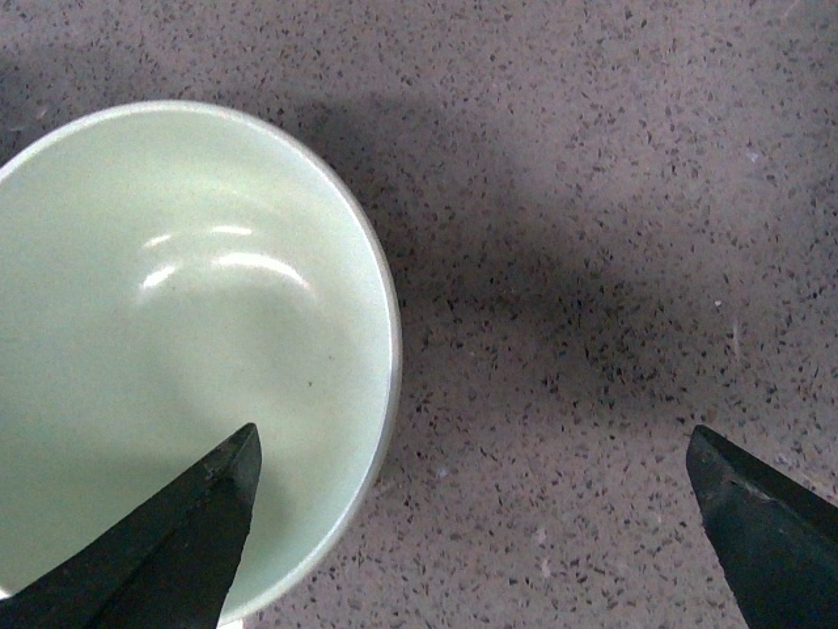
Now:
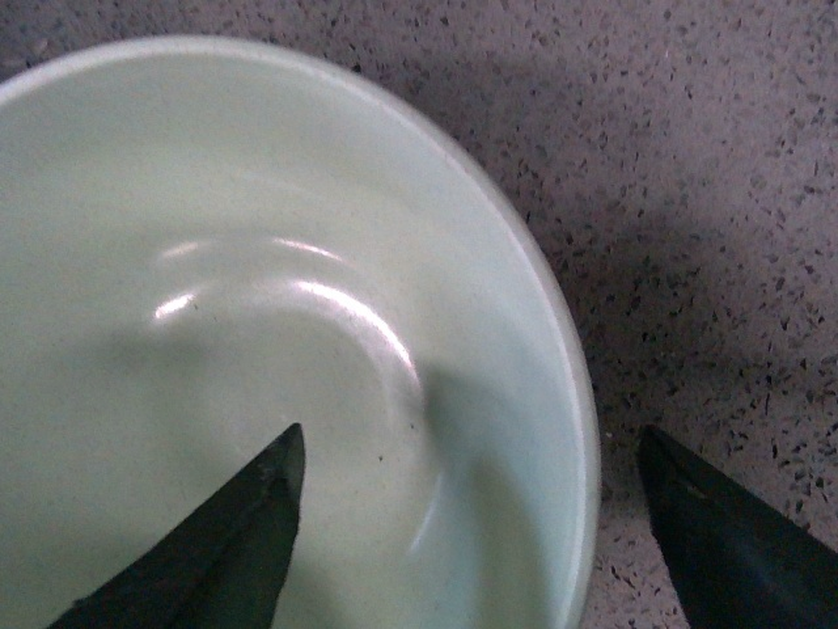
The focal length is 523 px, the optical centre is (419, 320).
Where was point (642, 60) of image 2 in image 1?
[477, 90]
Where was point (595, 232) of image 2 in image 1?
[452, 211]
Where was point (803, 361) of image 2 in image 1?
[601, 288]
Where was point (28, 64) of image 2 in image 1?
[43, 127]
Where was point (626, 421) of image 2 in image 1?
[483, 342]
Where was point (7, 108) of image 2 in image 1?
[43, 151]
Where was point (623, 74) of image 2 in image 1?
[465, 100]
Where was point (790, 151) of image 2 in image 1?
[581, 143]
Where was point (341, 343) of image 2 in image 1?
[278, 305]
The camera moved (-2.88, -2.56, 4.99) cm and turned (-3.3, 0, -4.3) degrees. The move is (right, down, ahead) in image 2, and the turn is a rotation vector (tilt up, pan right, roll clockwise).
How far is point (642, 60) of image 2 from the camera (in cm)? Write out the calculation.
In image 1: (477, 90)
Lens distortion: small
With the camera's turn undone = (477, 90) rotated by (3.3, 0, 4.3) degrees = (497, 58)
Parallax in x = 497 - 642 = -145 px
Pixels from centre = 497 - 419 = 78 px
Depth = (focal length * move right - pixels from centre * move ahead) / parallax = (523 * (-2.88) - 78 * 4.99) / (-145) = (-1506.24 - 389.22) / (-145) = -1895.46 / (-145) = 13.1 cm
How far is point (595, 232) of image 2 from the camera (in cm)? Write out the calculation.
In image 1: (452, 211)
Lens distortion: small
With the camera's turn undone = (452, 211) rotated by (3.3, 0, 4.3) degrees = (462, 182)
Parallax in x = 462 - 595 = -133 px
Pixels from centre = 462 - 419 = 43 px
Depth = (focal length * move right - pixels from centre * move ahead) / parallax = (523 * (-2.88) - 43 * 4.99) / (-133) = (-1506.24 - 214.57) / (-133) = -1720.81 / (-133) = 12.9 cm
